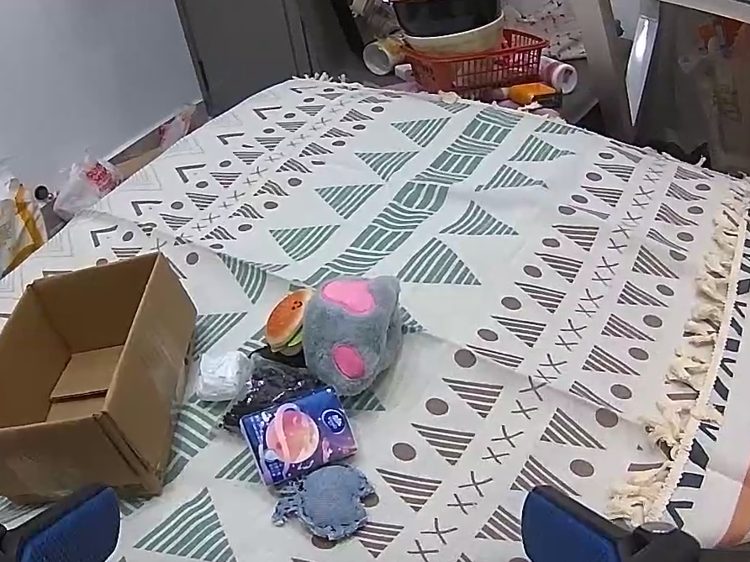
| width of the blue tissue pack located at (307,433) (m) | 0.070 |
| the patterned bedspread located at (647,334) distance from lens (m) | 0.477 |
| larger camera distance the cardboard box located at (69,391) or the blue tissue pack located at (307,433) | cardboard box |
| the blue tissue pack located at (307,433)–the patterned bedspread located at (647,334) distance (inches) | 11.7 |
